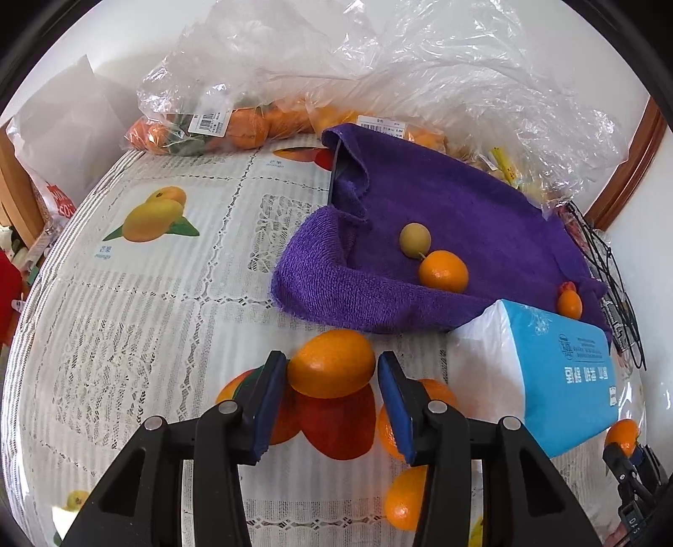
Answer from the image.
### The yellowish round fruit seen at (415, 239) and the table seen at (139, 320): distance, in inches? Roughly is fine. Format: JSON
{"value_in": 7}

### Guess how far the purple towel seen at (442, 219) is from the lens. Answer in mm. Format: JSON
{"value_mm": 223}

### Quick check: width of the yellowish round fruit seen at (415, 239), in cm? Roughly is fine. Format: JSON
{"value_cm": 2}

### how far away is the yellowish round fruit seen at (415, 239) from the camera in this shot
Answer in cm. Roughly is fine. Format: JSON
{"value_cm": 17}

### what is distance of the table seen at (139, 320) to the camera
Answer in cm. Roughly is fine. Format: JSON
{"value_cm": 12}

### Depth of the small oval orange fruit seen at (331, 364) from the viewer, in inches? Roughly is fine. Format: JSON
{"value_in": 4}

